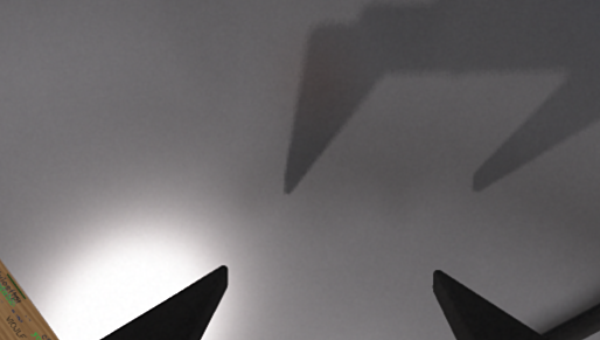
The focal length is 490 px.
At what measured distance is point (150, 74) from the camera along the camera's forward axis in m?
0.186

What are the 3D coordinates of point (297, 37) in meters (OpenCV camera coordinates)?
(-0.001, -0.049, 0.181)

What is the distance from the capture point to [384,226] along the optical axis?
193mm

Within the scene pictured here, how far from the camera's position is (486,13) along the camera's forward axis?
0.178 meters

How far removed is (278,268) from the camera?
19.7cm

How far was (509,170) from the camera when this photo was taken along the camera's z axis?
0.188m

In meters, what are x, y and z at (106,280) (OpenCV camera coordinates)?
(-0.077, 0.044, 0.201)

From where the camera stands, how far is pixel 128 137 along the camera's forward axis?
0.190m

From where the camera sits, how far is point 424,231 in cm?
19.3

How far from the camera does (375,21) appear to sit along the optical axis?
7.07 inches

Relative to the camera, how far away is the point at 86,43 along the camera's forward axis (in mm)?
184

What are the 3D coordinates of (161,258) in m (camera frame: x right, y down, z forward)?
(-0.055, 0.035, 0.198)
